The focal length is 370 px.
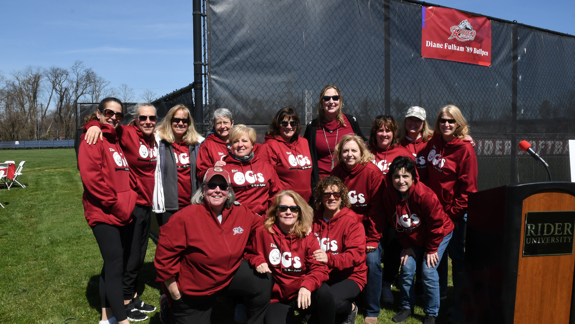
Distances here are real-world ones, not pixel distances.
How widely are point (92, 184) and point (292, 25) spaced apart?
2920mm

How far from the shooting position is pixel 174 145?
3715 millimetres

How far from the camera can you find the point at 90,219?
2988 mm

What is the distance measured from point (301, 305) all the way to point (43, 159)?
104ft

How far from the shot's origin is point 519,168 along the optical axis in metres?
6.09

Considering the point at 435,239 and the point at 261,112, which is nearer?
the point at 435,239

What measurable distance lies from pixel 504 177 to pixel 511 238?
3.73 m

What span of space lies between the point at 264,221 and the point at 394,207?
4.03 feet

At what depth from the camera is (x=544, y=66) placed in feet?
20.8

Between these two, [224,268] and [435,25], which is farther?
[435,25]

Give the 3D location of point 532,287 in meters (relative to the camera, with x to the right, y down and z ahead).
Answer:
(1.83, 0.93, 2.78)

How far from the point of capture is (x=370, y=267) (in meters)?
3.50

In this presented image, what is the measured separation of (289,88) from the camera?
14.9 ft

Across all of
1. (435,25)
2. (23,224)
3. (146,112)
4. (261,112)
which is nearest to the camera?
(146,112)

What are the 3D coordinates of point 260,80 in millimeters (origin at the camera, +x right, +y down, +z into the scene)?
(-318, -963, 4387)

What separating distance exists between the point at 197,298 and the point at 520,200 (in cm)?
252

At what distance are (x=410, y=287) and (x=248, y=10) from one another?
11.2 ft

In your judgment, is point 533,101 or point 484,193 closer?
point 484,193

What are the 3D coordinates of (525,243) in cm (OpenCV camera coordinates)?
(176, 60, 275)

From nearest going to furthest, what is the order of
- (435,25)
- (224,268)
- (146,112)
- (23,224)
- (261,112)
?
(224,268), (146,112), (261,112), (435,25), (23,224)

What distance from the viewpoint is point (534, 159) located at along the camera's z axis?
6.24 m

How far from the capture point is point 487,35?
5.80 m

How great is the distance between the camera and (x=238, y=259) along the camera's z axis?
9.85 ft
